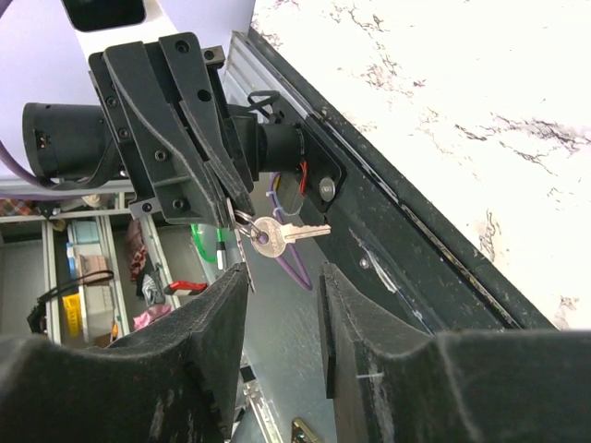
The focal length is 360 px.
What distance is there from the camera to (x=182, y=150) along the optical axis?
174 mm

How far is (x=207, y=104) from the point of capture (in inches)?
7.66

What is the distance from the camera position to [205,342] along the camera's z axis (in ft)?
0.256

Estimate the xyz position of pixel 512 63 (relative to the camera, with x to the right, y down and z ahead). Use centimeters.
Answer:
(15.1, -11.4, 25.3)

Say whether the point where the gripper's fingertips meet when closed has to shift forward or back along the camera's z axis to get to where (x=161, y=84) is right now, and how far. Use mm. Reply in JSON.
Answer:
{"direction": "forward", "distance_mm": 49}

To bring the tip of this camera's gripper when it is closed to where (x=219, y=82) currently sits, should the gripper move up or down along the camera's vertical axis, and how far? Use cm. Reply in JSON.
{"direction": "up", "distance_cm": 11.1}

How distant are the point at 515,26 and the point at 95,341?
7.830 feet

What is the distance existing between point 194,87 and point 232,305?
5.48 inches

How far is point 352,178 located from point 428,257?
0.128 metres

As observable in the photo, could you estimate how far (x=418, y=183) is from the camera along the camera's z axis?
1.096ft

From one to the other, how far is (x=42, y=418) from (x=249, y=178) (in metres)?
0.212

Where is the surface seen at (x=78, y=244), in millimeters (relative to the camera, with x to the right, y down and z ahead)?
(-1435, 131, 2346)

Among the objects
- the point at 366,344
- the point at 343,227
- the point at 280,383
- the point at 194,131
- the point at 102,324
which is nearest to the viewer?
the point at 366,344

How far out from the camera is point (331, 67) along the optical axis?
0.422 metres

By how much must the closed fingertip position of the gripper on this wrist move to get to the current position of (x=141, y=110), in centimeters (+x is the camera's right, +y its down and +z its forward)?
(-7.5, -7.8, 3.6)

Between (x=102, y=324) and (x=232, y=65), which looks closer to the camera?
(x=232, y=65)

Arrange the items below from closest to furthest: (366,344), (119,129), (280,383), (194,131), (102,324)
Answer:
1. (366,344)
2. (194,131)
3. (119,129)
4. (280,383)
5. (102,324)

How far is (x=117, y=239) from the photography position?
2.745 meters

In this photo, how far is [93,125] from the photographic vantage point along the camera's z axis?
0.265m

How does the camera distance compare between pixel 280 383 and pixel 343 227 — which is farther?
pixel 280 383

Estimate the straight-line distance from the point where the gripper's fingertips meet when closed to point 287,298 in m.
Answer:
0.431

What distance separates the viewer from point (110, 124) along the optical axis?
0.208 metres

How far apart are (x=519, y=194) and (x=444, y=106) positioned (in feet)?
0.314

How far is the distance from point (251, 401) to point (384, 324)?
747 millimetres

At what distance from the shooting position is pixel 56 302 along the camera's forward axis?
76.98 inches

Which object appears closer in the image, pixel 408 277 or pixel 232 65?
pixel 408 277

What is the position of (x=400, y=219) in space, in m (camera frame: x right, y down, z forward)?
(0.101, -0.005, 0.360)
